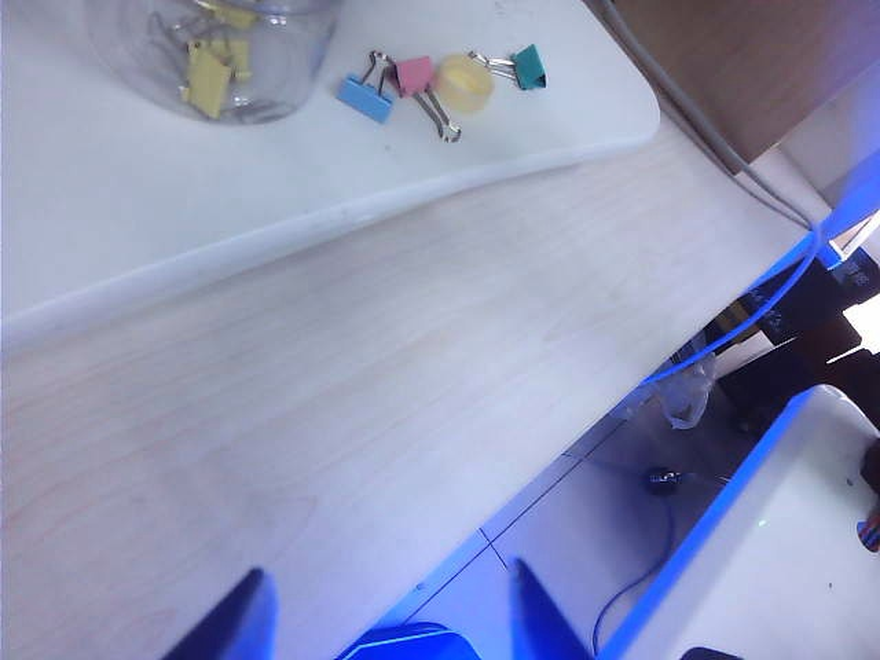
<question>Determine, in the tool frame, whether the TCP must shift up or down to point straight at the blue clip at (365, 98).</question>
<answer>For pointing at the blue clip at (365, 98), the required vertical shift in gripper coordinates is up.</answer>
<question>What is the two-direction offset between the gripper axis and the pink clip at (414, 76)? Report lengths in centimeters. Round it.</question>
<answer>Move the gripper 1 centimeter to the left and 4 centimeters up.</answer>
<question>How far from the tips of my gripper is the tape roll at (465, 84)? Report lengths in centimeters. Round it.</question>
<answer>About 31 centimeters straight-line.</answer>
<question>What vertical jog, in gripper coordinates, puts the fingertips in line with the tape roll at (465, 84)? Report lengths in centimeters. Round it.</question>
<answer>In the end effector's frame, the vertical correction needed to align with the tape roll at (465, 84) is 3 centimeters up.</answer>
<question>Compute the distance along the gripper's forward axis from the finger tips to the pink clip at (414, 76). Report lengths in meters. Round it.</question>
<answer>0.29 meters more.</answer>
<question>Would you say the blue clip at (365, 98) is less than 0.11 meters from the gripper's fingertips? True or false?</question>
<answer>false</answer>
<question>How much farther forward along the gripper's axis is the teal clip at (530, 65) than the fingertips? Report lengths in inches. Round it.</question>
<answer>Close to 14 inches.</answer>
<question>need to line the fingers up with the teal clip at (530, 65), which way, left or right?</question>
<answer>Looks like right.</answer>
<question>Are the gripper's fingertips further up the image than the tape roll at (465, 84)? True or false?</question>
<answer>False.</answer>
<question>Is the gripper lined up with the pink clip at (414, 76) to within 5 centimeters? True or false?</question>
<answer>true</answer>
